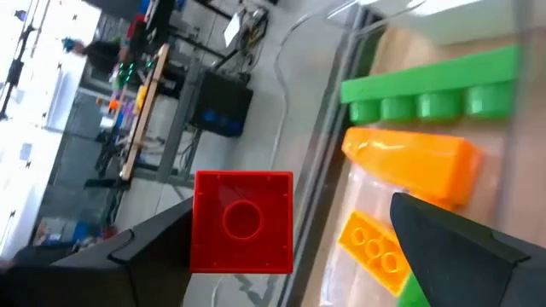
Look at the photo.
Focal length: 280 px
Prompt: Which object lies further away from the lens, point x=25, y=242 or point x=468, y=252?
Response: Point x=25, y=242, it's more distant.

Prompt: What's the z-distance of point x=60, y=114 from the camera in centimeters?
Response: Maybe 343 cm.

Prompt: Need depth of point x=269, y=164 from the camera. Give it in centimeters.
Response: 203 cm, roughly.

